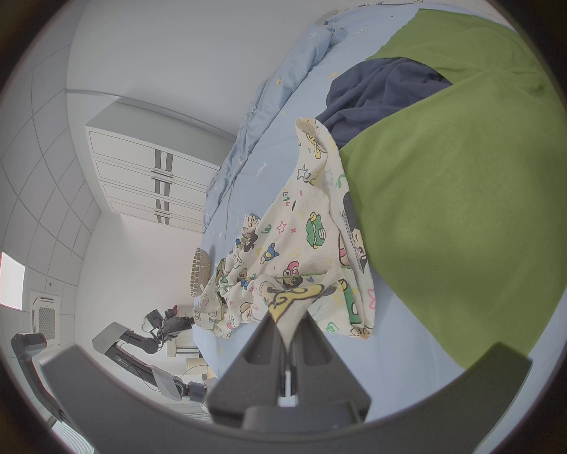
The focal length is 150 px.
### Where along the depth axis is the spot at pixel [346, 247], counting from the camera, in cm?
14.0 cm

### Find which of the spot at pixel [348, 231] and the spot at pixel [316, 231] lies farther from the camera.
the spot at pixel [316, 231]

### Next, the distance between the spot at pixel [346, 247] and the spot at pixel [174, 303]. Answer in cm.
372.7 cm

